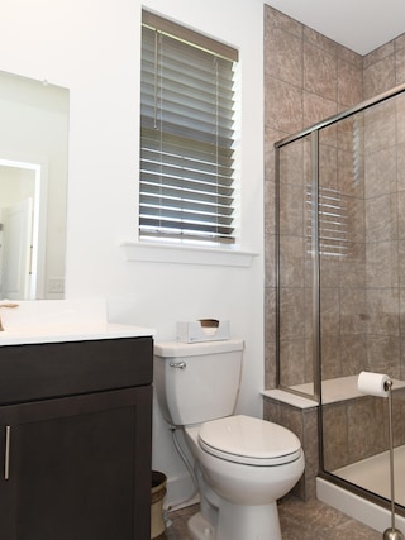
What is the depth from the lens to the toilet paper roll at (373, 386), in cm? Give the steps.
Edge pixels: (357, 378), (390, 383)
Real size across the view ≈ 13.4 cm
Size in the image = √((390 - 357)² + (383 - 378)²) = 33 px
Focal length ≈ 420 px
Distance = focal length · real size / size in the image = 420 · 13.4 / 33 = 170.5 cm
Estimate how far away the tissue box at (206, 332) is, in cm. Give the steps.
Edge pixels: (176, 333), (229, 328)
Real size across the view ≈ 24.9 cm
Size in the image = √((229 - 176)² + (333 - 328)²) = 53 px
Distance = focal length · real size / size in the image = 420 · 24.9 / 53 = 197.3 cm
